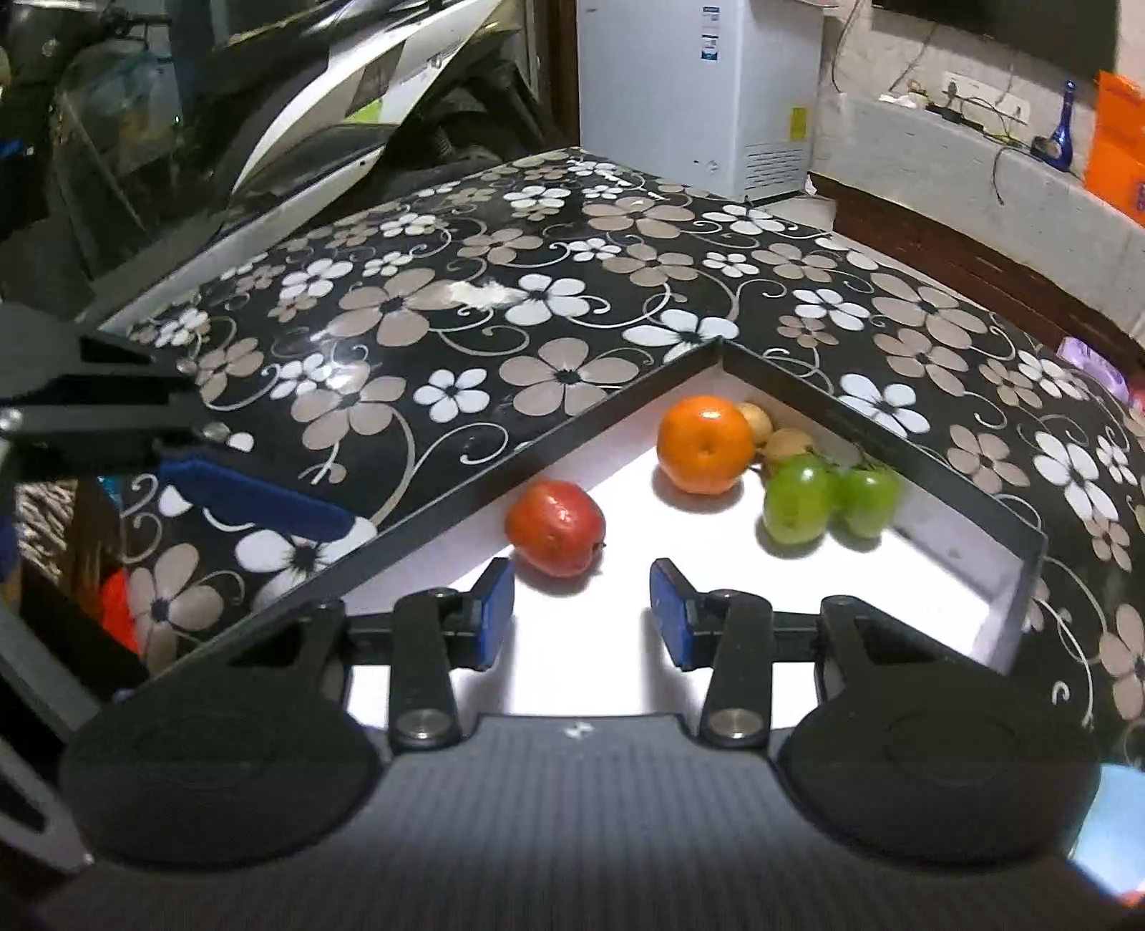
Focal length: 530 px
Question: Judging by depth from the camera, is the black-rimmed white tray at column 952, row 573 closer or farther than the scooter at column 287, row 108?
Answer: closer

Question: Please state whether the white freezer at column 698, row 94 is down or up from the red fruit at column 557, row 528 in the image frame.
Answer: up

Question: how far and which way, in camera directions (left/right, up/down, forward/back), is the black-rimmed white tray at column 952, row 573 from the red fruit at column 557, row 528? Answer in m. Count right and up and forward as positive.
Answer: (0.164, -0.026, 0.002)

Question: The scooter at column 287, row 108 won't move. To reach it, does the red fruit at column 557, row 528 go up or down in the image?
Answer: up

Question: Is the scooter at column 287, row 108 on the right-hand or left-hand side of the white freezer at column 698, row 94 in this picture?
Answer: left

